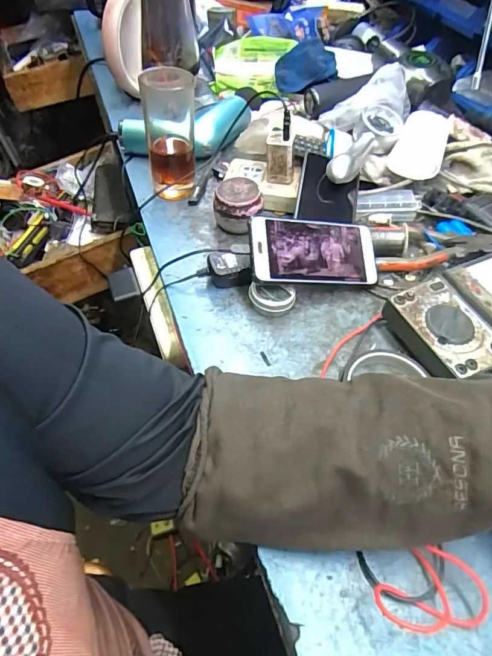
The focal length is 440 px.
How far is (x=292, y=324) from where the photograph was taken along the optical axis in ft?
1.571

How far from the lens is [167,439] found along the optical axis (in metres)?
0.294

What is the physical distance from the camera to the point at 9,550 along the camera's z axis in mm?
233

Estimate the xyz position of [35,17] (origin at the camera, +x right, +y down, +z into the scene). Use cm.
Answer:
(-61.2, -91.0, 123.3)

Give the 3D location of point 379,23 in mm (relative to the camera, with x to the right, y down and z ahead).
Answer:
(309, -704, 972)

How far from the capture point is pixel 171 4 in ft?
2.204

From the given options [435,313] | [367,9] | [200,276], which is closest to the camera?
[435,313]

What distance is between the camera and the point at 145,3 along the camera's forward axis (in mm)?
651

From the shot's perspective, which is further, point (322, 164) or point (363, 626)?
point (322, 164)

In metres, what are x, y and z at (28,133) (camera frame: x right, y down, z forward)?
(-0.886, -0.798, 1.755)

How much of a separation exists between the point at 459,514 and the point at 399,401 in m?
0.080

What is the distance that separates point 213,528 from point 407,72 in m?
0.743

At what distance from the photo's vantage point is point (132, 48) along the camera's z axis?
0.687m

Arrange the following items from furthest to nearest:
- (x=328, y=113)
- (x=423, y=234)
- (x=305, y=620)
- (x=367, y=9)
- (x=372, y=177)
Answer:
(x=367, y=9) → (x=328, y=113) → (x=372, y=177) → (x=423, y=234) → (x=305, y=620)

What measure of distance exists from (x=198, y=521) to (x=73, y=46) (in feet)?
4.275

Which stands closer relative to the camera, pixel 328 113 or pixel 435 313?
pixel 435 313

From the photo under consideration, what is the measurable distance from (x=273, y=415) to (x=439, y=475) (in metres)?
0.112

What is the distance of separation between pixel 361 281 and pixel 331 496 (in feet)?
0.915

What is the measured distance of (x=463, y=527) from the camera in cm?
29.9

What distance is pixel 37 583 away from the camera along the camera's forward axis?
0.251m

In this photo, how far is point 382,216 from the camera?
22.83 inches

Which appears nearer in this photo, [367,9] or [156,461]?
[156,461]

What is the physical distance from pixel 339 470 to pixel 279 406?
0.185 feet
